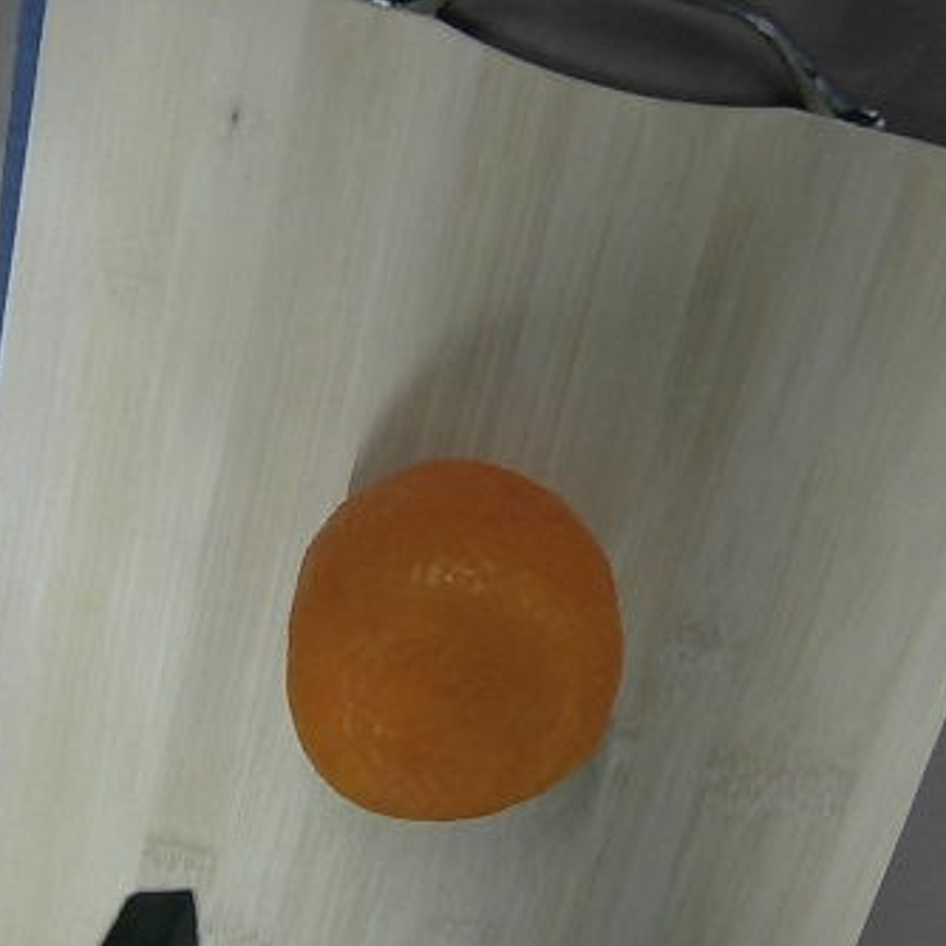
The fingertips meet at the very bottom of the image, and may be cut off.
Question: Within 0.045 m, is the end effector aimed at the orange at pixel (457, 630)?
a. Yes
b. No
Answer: a

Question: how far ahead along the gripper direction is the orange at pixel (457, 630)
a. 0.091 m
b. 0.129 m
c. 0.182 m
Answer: a

